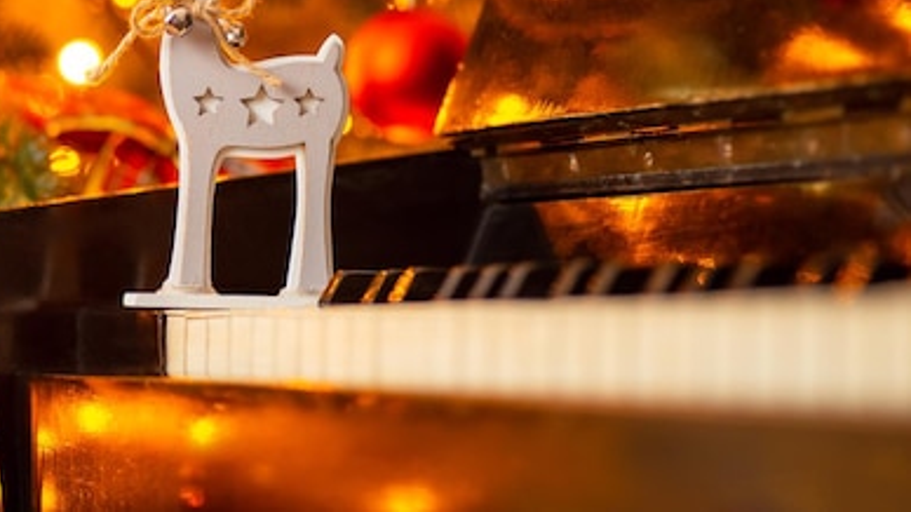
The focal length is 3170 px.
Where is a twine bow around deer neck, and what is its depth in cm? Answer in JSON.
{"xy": [203, 10], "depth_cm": 102.5}
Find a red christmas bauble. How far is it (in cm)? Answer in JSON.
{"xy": [402, 71], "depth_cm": 145.2}
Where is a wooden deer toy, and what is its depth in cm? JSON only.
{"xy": [238, 85], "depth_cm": 102.7}
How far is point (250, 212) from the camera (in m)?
1.114
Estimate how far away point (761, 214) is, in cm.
101.7
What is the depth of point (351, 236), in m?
1.145
